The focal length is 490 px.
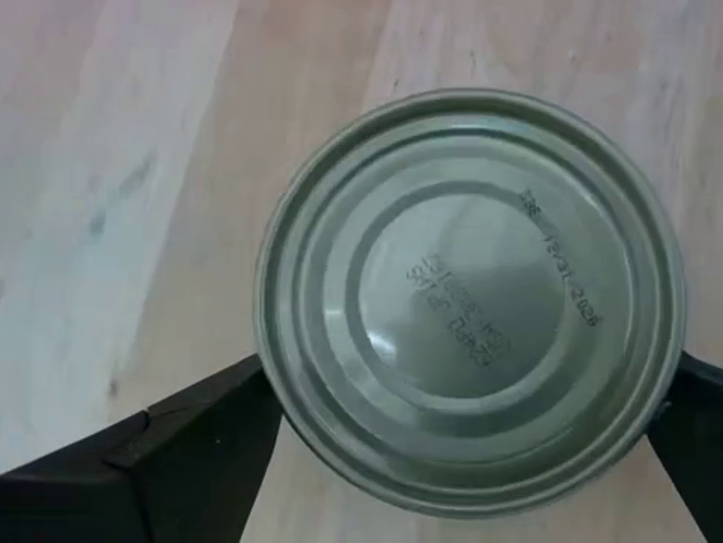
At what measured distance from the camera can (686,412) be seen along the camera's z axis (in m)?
0.08

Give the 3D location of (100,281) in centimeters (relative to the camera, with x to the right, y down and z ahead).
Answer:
(-7.5, 0.3, 14.9)

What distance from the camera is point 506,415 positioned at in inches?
3.31

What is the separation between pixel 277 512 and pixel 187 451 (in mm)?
70

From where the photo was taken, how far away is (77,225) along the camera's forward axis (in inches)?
6.02

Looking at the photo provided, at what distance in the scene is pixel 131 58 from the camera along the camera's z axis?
0.513 ft

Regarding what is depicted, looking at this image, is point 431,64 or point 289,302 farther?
point 431,64

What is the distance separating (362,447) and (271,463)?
0.05 metres

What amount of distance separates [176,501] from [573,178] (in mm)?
82

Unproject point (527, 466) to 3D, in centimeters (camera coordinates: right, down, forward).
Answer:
(2.9, 3.4, 8.3)

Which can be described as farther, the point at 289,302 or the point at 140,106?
the point at 140,106

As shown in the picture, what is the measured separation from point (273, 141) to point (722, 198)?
0.12m

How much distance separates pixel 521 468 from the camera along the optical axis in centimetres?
8.3

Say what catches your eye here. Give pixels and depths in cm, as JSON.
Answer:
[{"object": "can lid", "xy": [469, 302], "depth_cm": 8.7}]

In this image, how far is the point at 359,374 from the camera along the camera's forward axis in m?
0.09

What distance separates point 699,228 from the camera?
11.6 centimetres

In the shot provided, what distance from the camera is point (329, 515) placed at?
12.7 cm

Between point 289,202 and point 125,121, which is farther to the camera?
point 125,121
